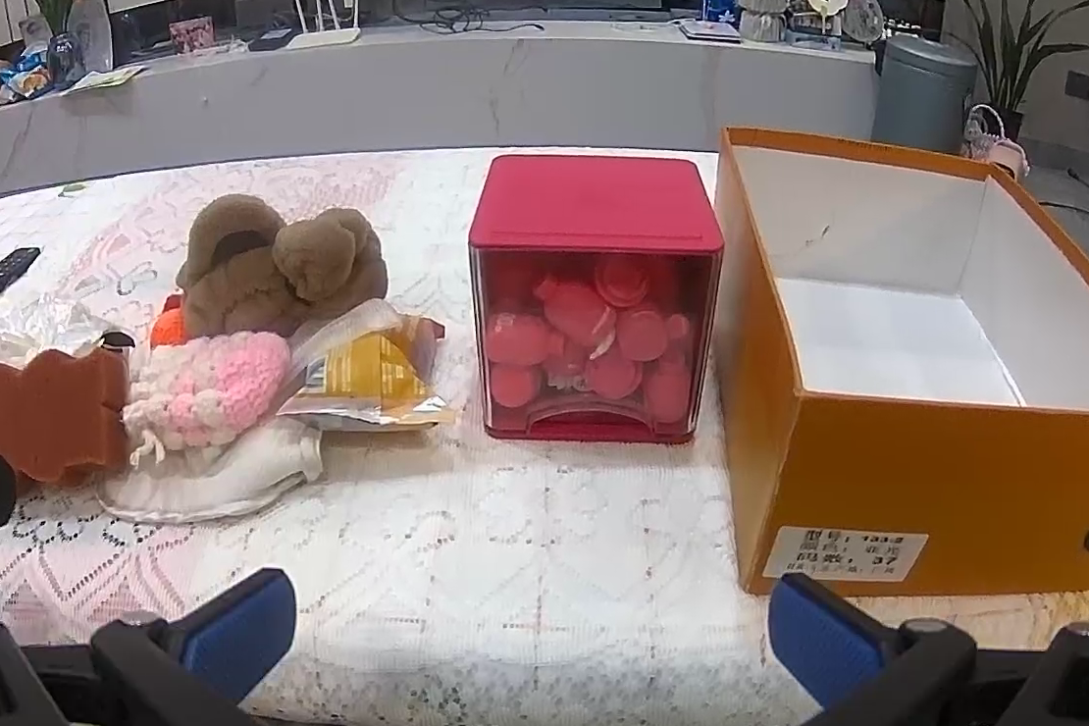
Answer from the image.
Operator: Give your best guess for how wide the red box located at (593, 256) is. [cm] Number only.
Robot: 11.3
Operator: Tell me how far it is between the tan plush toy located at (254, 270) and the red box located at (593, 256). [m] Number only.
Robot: 0.190
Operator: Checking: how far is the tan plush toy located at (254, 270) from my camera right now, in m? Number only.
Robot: 0.385
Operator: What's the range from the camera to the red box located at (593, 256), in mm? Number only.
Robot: 334
